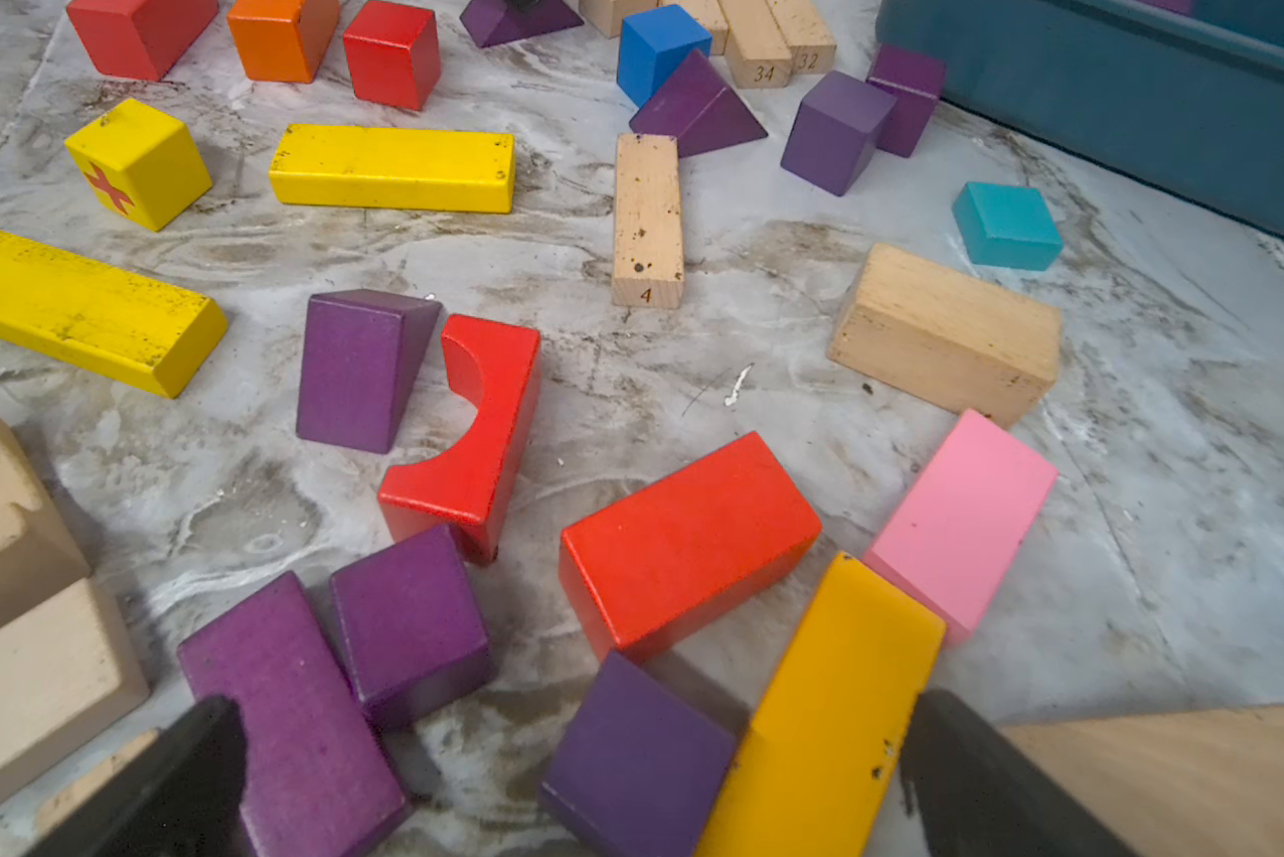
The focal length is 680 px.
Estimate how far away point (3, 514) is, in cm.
15.9
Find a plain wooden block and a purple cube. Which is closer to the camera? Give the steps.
Plain wooden block: at (938, 332), depth ~ 20.4 cm
Purple cube: at (642, 756), depth ~ 13.3 cm
Comparison: 13.3 < 20.4
Answer: purple cube
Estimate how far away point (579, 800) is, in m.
0.129
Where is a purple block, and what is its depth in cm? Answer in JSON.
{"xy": [327, 803], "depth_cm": 13.9}
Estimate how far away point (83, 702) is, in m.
0.150
